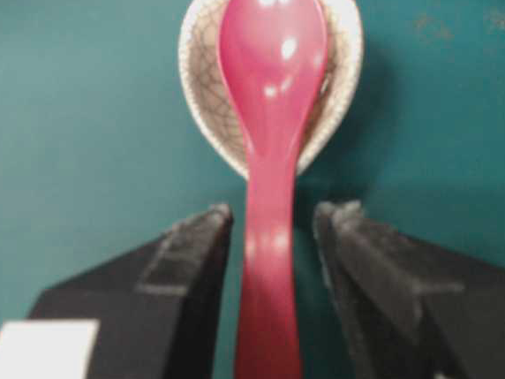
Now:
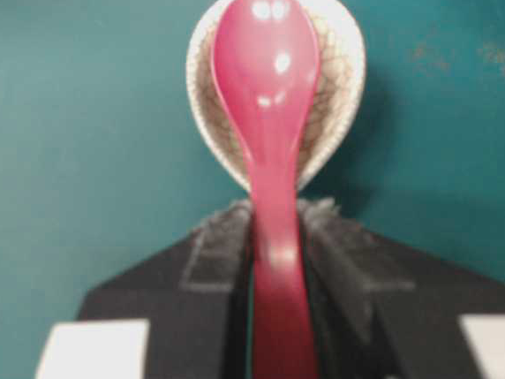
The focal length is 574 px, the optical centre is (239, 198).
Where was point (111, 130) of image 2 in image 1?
[107, 123]
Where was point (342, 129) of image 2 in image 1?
[341, 109]
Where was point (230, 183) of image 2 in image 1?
[230, 171]
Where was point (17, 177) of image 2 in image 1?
[15, 176]
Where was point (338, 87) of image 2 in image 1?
[336, 66]
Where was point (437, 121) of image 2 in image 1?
[442, 94]
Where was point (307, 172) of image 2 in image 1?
[306, 156]
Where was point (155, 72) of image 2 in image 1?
[149, 61]
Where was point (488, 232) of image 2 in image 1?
[499, 208]
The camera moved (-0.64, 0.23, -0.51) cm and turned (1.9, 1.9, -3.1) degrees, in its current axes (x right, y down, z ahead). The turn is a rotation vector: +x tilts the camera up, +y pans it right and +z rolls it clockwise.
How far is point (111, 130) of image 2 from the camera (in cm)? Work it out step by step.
Same point in image 1: (107, 123)
Lens distortion: small
Without the rotation = (107, 123) rotated by (-1.9, -1.9, 3.1) degrees = (91, 134)
Disparity in x = 91 - 111 = -20 px
Pixels from centre = 91 - 239 = -148 px
Depth = (focal length * move right - pixels from centre * move ahead) / disparity = (574 * (-0.64) - (-148) * (-0.51)) / (-20) = (-367.36 - 75.48) / (-20) = -442.84 / (-20) = 22.1 cm
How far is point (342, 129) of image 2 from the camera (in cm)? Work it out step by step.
Same point in image 1: (341, 109)
Lens distortion: small
Without the rotation = (341, 109) rotated by (-1.9, -1.9, 3.1) degrees = (325, 134)
Disparity in x = 325 - 342 = -17 px
Pixels from centre = 325 - 239 = 86 px
Depth = (focal length * move right - pixels from centre * move ahead) / disparity = (574 * (-0.64) - 86 * (-0.51)) / (-17) = (-367.36 - (-43.86)) / (-17) = -323.5 / (-17) = 19.0 cm
